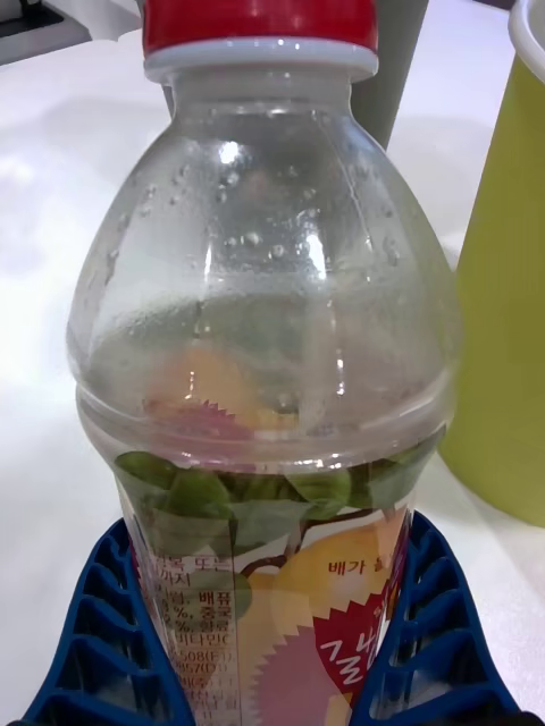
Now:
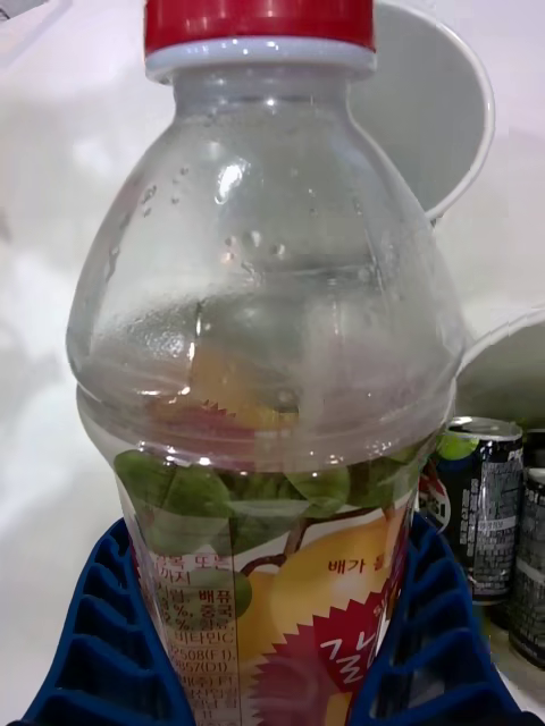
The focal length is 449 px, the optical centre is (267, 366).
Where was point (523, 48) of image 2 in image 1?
[417, 72]
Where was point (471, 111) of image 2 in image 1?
out of view
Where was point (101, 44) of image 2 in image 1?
[24, 96]
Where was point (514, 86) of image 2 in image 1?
[420, 91]
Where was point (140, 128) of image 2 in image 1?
[64, 144]
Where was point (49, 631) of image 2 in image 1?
out of view
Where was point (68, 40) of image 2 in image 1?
out of view
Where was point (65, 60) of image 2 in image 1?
out of view
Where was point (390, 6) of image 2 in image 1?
out of view
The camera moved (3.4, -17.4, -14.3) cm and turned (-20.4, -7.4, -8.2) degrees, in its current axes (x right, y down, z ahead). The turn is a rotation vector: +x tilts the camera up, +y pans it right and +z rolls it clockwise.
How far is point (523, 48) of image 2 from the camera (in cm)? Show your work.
Same point in image 1: (417, 72)
Lens distortion: too large to triangulate
Depth ≈ 57.4 cm
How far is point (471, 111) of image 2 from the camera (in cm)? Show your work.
Same point in image 1: out of view, so can't triangulate
Depth ≈ 28.9 cm
